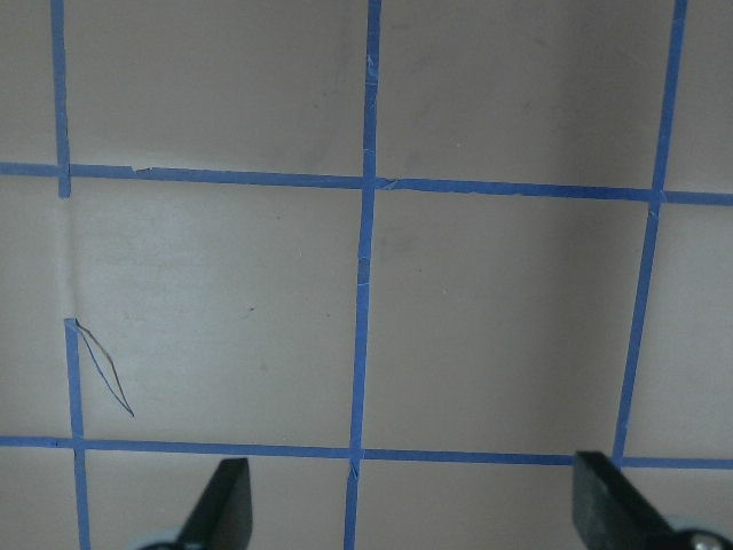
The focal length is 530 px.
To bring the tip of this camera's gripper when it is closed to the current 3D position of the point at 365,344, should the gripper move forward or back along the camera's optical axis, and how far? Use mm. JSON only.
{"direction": "forward", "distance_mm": 302}

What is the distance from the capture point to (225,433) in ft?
1.559

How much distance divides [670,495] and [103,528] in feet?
1.730

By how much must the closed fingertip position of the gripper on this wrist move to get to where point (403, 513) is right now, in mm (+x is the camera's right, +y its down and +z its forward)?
(20, 163, 333)

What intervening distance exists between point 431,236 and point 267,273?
0.141 metres

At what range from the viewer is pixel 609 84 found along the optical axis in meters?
0.424

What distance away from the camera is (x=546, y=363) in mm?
468

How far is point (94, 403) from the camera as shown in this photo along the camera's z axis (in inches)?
18.41

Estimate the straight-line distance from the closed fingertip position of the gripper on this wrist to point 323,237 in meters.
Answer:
0.301

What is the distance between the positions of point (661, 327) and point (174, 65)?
45.9 centimetres

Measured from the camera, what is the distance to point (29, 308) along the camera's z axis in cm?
45.1

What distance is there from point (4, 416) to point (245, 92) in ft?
1.164

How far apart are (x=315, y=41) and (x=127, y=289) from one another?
0.835 ft

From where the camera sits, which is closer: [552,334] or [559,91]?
[559,91]

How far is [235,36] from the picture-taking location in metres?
0.412

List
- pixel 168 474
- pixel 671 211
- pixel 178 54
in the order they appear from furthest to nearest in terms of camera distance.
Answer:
pixel 168 474
pixel 671 211
pixel 178 54

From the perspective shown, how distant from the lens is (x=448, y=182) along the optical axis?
0.436 m

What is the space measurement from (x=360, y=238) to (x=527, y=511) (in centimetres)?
29.8

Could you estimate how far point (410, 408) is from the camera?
0.473 m

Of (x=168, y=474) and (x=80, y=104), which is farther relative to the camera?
(x=168, y=474)

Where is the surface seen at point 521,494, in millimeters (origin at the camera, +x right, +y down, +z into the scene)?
(141, 202, 491)

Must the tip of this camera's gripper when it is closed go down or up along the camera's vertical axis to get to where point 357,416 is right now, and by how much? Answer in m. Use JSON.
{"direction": "down", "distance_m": 0.068}

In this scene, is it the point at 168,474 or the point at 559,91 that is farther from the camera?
the point at 168,474

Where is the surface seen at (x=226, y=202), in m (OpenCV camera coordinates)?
(-0.117, -0.060, 0.436)

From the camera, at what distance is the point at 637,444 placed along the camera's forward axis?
484 millimetres

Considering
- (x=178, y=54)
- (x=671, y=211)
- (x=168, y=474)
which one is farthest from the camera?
(x=168, y=474)

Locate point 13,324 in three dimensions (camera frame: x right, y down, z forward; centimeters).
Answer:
(-30.4, 4.3, 45.3)
